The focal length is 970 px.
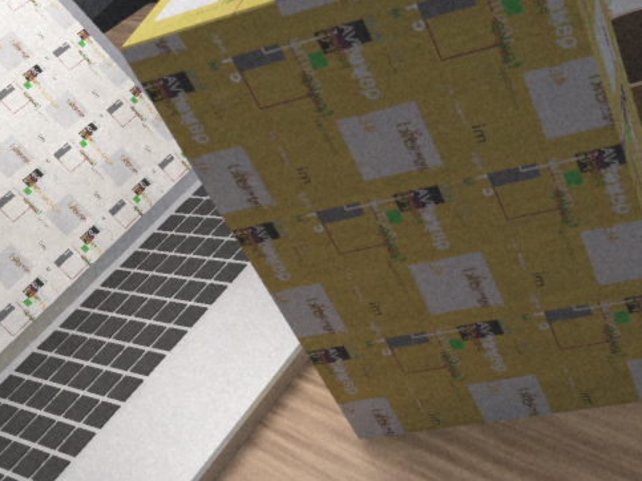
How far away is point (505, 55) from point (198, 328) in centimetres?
30.9

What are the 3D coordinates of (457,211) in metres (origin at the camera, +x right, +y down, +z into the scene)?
(0.051, -0.011, 0.360)

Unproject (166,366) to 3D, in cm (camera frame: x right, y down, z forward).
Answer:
(-8.5, 7.0, 55.6)

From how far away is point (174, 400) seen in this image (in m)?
0.53

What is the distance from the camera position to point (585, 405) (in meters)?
0.41

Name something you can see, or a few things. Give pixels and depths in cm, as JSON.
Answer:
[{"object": "box", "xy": [432, 157], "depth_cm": 34.7}, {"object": "laptop", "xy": [33, 287], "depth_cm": 64.9}]

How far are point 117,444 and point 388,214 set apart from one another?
0.23 metres

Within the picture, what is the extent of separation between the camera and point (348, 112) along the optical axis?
34.4 cm

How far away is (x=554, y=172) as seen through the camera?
33.9cm

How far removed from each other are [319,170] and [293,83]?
1.48 inches

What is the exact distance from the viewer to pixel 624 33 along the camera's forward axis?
493 millimetres

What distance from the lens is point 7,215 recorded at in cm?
65.0

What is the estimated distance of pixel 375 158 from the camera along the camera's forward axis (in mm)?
354

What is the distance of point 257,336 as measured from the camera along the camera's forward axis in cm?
54.0
